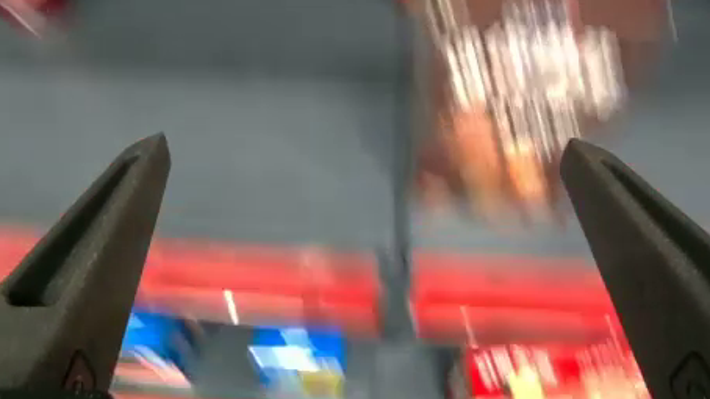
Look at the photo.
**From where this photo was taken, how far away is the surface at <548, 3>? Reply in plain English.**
In this image, the depth of the surface at <548, 3> is roughly 26.2 cm.

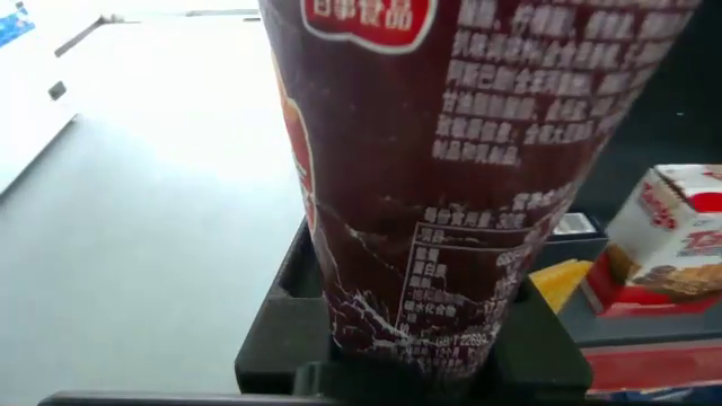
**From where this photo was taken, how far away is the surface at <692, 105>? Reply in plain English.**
In this image, the depth of the surface at <692, 105> is roughly 50.7 cm.

